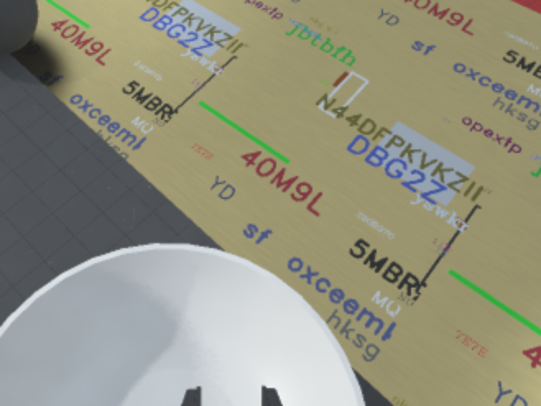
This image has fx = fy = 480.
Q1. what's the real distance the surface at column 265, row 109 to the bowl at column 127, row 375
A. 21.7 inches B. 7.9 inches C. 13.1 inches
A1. B

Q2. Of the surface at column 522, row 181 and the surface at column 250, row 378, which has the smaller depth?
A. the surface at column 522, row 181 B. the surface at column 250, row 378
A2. B

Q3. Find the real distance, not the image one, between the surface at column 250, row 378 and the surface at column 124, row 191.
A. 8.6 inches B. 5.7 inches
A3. B

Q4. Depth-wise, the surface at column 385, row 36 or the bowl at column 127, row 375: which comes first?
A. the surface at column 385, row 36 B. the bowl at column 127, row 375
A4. B

